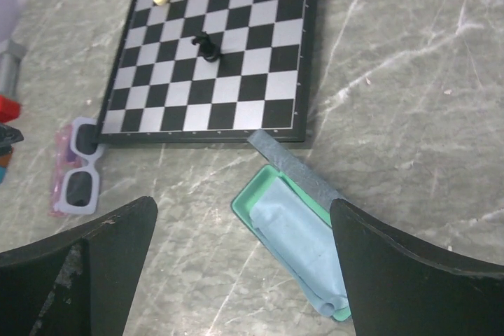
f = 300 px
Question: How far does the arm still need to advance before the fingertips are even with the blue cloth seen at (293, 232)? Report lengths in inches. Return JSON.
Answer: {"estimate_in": 2.6}

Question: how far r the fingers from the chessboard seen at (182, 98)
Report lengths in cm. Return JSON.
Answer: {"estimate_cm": 28.8}

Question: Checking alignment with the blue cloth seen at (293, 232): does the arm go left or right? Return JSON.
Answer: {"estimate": "right"}

